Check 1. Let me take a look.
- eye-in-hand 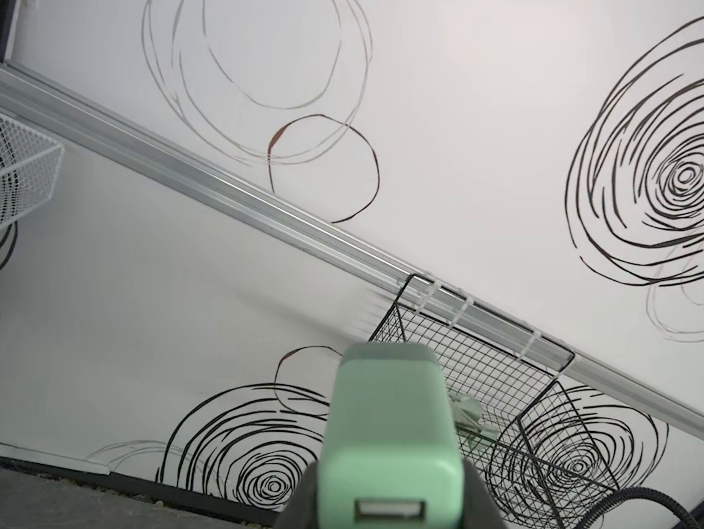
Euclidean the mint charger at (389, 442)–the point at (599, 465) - 0.814 meters
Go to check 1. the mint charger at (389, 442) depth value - 0.074 meters
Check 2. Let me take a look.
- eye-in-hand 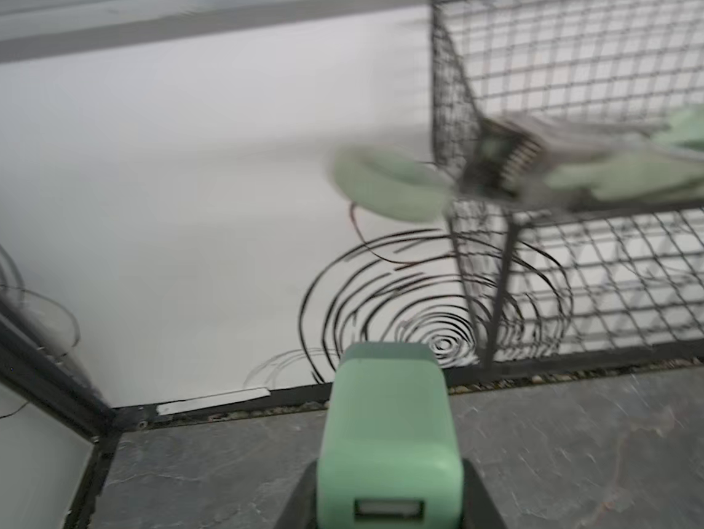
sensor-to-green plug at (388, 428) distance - 0.077 meters
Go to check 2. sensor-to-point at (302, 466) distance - 0.456 meters
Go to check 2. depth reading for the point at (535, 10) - 0.213 meters
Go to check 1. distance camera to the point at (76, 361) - 0.552 meters
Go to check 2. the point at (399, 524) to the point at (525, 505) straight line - 0.399 meters
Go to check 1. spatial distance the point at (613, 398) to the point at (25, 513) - 0.792 meters
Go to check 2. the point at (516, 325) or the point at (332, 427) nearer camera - The point at (332, 427)
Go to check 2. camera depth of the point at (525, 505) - 0.393 meters
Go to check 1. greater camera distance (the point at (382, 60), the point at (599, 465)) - The point at (599, 465)
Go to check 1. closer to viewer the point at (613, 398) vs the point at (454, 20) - The point at (454, 20)
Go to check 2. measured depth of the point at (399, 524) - 0.072 meters
